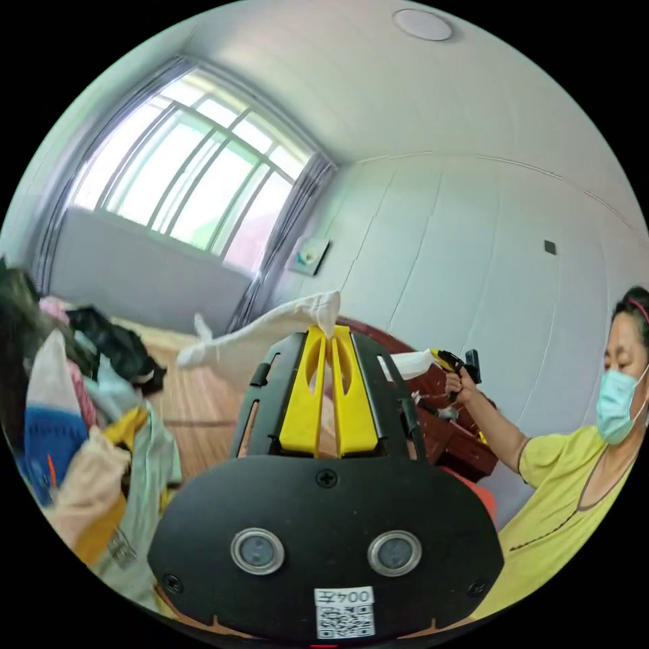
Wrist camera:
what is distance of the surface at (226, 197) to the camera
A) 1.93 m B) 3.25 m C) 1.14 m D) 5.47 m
A)

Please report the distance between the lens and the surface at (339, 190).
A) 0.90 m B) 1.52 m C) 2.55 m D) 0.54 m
C)

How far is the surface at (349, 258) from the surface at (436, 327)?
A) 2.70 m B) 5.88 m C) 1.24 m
C)

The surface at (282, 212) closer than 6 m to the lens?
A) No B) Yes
B)

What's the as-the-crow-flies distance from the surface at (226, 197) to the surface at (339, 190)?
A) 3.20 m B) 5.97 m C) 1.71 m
C)

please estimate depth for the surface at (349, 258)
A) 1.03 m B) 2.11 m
B)

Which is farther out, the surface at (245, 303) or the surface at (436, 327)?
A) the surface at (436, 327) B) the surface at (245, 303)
B)

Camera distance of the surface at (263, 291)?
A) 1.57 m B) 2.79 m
B)

